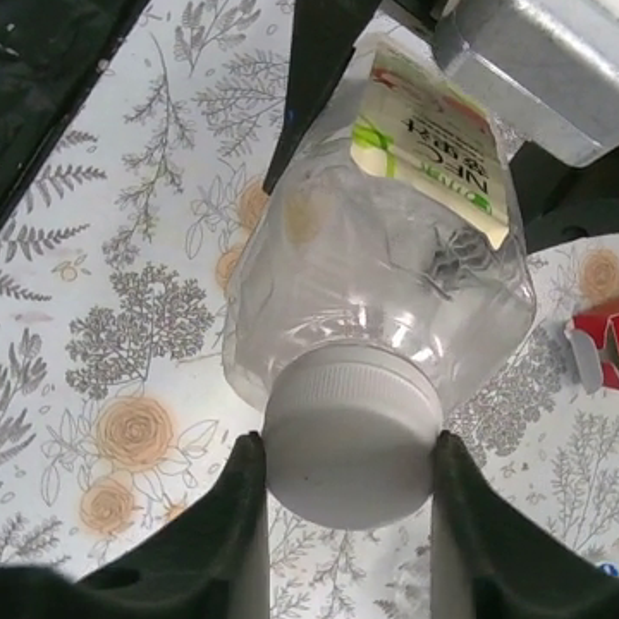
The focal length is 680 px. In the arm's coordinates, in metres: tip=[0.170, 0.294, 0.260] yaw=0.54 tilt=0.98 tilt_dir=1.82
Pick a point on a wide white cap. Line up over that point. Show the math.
Wide white cap: at (353, 425)
Where the gripper would land: (360, 450)
Gap right in the picture ≈ -0.004 m
Gap up in the picture ≈ 0.006 m
Picture right, in the arm's axes = (cos(yaw), sin(yaw)) = (cos(0.54), sin(0.54)) = (0.858, 0.514)
Picture up, in the arm's axes = (-sin(yaw), cos(yaw)) = (-0.514, 0.858)
Move = gap right × picture right + gap up × picture up = -0.004 × (0.858, 0.514) + 0.006 × (-0.514, 0.858) = (-0.007, 0.003) m
New position = tip + move = (0.170, 0.294) + (-0.007, 0.003) = (0.163, 0.297) m
Distance to move = √((-0.007)² + 0.003²) = 0.008 m
Lined up before the move (within 0.02 m)? 0.008 < 0.02, so yes
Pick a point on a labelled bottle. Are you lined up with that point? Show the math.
Labelled bottle: at (379, 291)
Where the gripper would land: (360, 450)
Gap right in the picture ≈ 0.008 m
Gap up in the picture ≈ 0.036 m
Picture right, in the arm's axes = (cos(yaw), sin(yaw)) = (cos(0.54), sin(0.54)) = (0.858, 0.514)
Picture up, in the arm's axes = (-sin(yaw), cos(yaw)) = (-0.514, 0.858)
Move = gap right × picture right + gap up × picture up = 0.008 × (0.858, 0.514) + 0.036 × (-0.514, 0.858) = (-0.012, 0.035) m
New position = tip + move = (0.170, 0.294) + (-0.012, 0.035) = (0.158, 0.329) m
Distance to move = √((-0.012)² + 0.035²) = 0.037 m
Lined up (within 0.02 m)? 0.037 ≥ 0.02, so no
